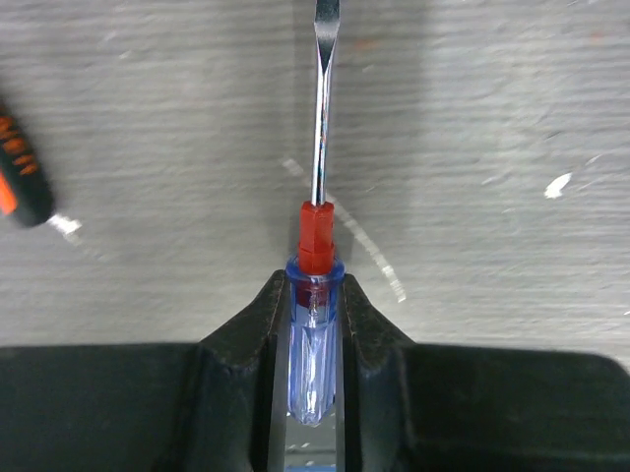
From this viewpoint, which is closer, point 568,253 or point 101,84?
point 101,84

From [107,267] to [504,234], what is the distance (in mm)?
164

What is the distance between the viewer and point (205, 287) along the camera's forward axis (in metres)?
0.169

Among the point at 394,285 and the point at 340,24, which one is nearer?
the point at 340,24

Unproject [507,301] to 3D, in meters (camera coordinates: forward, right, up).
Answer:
(0.162, 0.081, -0.027)

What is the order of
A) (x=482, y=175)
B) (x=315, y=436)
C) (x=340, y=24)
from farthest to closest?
(x=315, y=436) → (x=482, y=175) → (x=340, y=24)

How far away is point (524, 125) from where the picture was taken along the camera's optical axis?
0.410 feet

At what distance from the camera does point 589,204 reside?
137 millimetres

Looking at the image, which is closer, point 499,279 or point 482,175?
point 482,175

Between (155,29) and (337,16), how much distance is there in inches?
2.23

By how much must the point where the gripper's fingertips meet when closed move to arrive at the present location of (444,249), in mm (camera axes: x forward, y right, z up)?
(1, 53, 12)

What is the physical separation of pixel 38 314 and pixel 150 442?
0.195 m

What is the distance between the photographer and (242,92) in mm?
126

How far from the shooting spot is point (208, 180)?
14.2cm

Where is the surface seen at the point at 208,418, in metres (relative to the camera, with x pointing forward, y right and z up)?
(0.047, -0.013, -0.022)

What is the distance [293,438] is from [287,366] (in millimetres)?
113

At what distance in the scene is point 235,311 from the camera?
17.5 centimetres

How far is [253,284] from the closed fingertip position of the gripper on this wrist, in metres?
0.030

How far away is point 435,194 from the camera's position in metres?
0.139

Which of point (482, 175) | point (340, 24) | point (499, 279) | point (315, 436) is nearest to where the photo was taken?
point (340, 24)

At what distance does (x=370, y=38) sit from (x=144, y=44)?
7.1 cm

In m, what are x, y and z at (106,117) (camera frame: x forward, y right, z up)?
(0.133, -0.072, 0.042)

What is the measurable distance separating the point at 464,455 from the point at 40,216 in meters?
0.162

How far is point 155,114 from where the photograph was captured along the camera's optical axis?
131 mm

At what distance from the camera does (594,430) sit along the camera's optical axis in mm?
31

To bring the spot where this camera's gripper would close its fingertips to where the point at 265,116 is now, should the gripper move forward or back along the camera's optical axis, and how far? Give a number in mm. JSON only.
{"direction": "back", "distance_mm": 20}

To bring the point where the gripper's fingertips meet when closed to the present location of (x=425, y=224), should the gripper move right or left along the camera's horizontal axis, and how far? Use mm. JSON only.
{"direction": "right", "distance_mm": 44}
